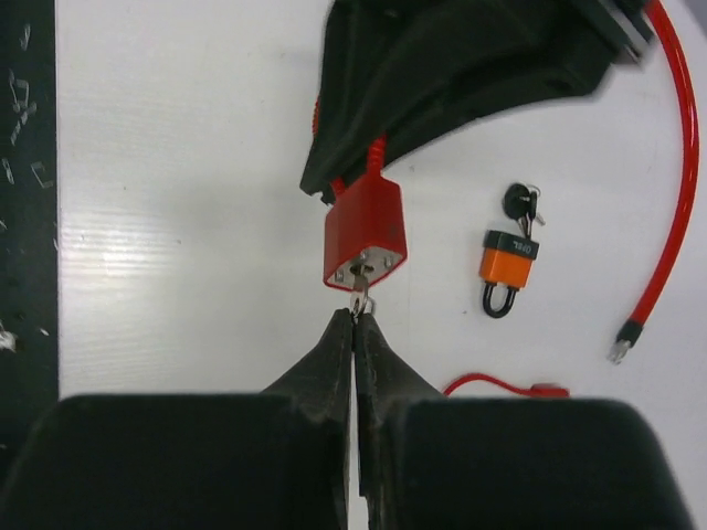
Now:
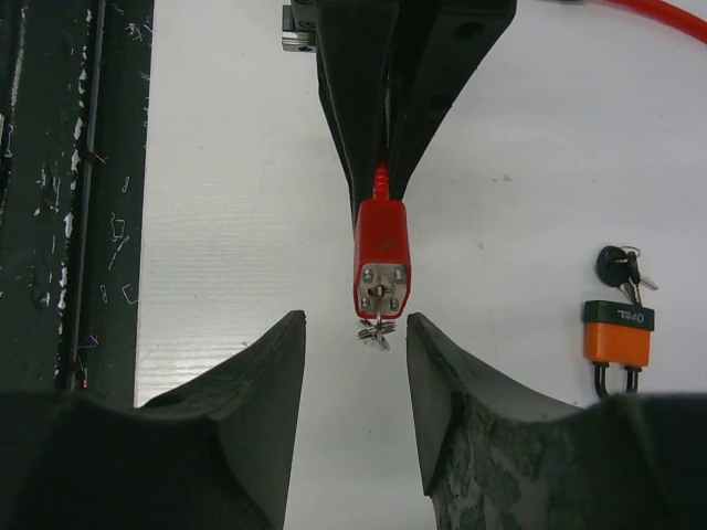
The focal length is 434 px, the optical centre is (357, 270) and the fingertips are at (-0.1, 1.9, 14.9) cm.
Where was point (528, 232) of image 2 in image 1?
[454, 160]
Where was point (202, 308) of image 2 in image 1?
[133, 201]
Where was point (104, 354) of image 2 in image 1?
[13, 239]
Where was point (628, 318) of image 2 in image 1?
[519, 249]
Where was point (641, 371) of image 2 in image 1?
[518, 291]
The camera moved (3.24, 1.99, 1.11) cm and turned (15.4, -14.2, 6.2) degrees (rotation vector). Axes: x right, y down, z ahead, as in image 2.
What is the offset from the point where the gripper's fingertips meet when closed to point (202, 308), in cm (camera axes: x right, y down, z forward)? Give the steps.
In image 1: (133, 201)
Lens distortion: small
Corrected for the turn = (133, 201) rotated by (-15.4, 14.2, -6.2) degrees = (257, 337)
Disparity in x = 257 - 202 = 55 px
Pixels from centre = 257 - 357 = -100 px
Depth = (focal length * move right - pixels from centre * move ahead) / disparity = (434 * 3.24 - (-100) * 1.11) / 55 = (1406.16 - (-111)) / 55 = 1517.16 / 55 = 27.6 cm
Right of the camera = (x - centre x) * depth / focal length = (202 - 357) * 27.6 / 434 = -9.9 cm
Down from the camera = (y - centre y) * depth / focal length = (308 - 270) * 27.6 / 434 = 2.4 cm
From the fingertips = (right, down, depth) - fingertips = (-9.9, 2.4, 27.6) - (-0.1, 1.9, 14.9) = (-9.8, 0.5, 12.7) cm
Is that point where the fingertips would close? no
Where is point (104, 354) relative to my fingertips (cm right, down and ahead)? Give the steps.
In image 1: (13, 239)
Lens distortion: small
Corrected for the turn = (13, 239) rotated by (-15.4, 14.2, -6.2) degrees = (161, 381)
Disparity in x = 161 - 104 = 57 px
Pixels from centre = 161 - 357 = -196 px
Depth = (focal length * move right - pixels from centre * move ahead) / disparity = (434 * 3.24 - (-196) * 1.11) / 57 = (1406.16 - (-217.56)) / 57 = 1623.72 / 57 = 28.5 cm
Right of the camera ≈ -16.8 cm
Down from the camera ≈ 5.7 cm
From the fingertips = (right, down, depth) - fingertips = (-16.8, 5.7, 28.5) - (-0.1, 1.9, 14.9) = (-16.7, 3.8, 13.6) cm
Is that point where the fingertips would close? no
